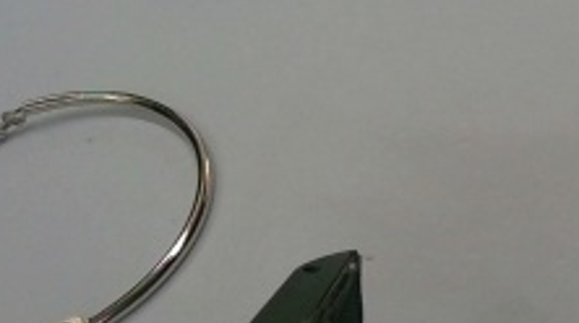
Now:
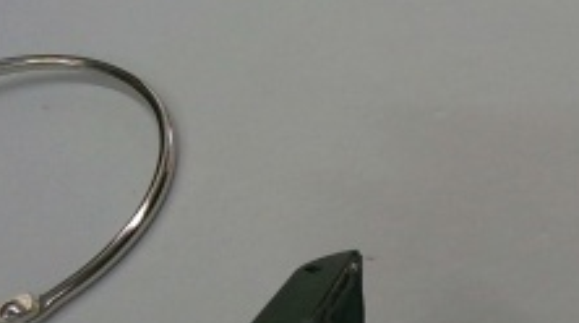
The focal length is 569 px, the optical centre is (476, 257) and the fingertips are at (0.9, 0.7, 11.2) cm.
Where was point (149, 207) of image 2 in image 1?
[189, 235]
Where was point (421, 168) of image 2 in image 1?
[441, 193]
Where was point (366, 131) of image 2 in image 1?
[390, 160]
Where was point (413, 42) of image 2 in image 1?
[434, 75]
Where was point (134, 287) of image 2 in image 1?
[175, 312]
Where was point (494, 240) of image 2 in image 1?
[507, 260]
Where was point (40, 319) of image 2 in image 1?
out of view
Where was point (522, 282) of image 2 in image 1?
[532, 299]
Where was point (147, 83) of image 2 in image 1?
[184, 116]
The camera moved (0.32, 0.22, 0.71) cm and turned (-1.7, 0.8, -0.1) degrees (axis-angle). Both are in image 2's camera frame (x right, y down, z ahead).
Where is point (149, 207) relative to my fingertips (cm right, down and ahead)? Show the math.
In image 1: (189, 235)
Lens distortion: small
With the camera's turn undone = (189, 235) rotated by (1.7, -0.8, 0.1) degrees = (179, 217)
Disparity in x = 179 − 149 = 30 px
Pixels from centre = 179 − 476 = -297 px
Depth = (focal length × move right − pixels from centre × move ahead) / disparity = (569 × 0.32 − (-297) × 0.71) / 30 = (182.08 − (-210.87)) / 30 = 392.95 / 30 = 13.1 cm
Right of the camera = (x − centre x) × depth / focal length = (149 − 476) × 13.1 / 569 = -7.5 cm
Down from the camera = (y − centre y) × depth / focal length = (207 − 257) × 13.1 / 569 = -1.2 cm
From the fingertips = (right, down, depth) − fingertips = (-7.5, -1.2, 13.1) − (0.9, 0.7, 11.2) = (-8.4, -1.9, 1.9) cm
Is that point where the fingertips would close? no
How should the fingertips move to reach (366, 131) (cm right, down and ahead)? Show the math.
In image 1: (390, 160)
Lens distortion: small
With the camera's turn undone = (390, 160) rotated by (1.7, -0.8, 0.1) degrees = (382, 142)
Disparity in x = 382 − 366 = 16 px
Pixels from centre = 382 − 476 = -94 px
Depth = (focal length × move right − pixels from centre × move ahead) / disparity = (569 × 0.32 − (-94) × 0.71) / 16 = (182.08 − (-66.74)) / 16 = 248.82 / 16 = 15.6 cm
Right of the camera = (x − centre x) × depth / focal length = (366 − 476) × 15.6 / 569 = -3.0 cm
Down from the camera = (y − centre y) × depth / focal length = (131 − 257) × 15.6 / 569 = -3.5 cm
From the fingertips = (right, down, depth) − fingertips = (-3.0, -3.5, 15.6) − (0.9, 0.7, 11.2) = (-3.9, -4.2, 4.4) cm
Is that point where the fingertips would close? no
